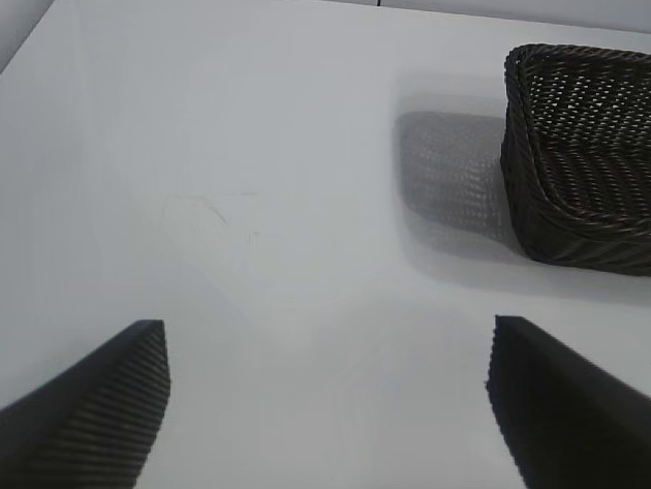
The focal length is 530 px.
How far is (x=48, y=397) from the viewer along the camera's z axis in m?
0.08

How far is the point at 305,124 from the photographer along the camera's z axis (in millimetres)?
522

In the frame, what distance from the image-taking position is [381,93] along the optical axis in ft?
1.84

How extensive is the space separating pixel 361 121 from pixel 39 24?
1.212 feet

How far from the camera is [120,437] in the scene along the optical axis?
0.10m

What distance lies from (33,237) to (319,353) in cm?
23.7

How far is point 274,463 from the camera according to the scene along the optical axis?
13.03 inches

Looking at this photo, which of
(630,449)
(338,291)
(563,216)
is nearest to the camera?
(630,449)

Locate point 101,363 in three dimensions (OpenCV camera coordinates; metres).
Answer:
(-0.039, 0.021, 0.095)

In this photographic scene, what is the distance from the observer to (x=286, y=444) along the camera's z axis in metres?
0.34

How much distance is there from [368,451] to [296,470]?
1.84 inches

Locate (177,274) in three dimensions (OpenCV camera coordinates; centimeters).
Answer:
(-11.2, 2.2, 40.6)

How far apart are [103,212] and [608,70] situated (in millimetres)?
441

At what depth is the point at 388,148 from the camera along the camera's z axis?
1.677 ft

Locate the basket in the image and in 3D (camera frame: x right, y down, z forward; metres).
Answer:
(586, 159), at (0.249, -0.081, 0.506)

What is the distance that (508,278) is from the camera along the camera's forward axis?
1.412ft

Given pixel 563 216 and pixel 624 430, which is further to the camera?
pixel 563 216

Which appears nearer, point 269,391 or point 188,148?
point 269,391
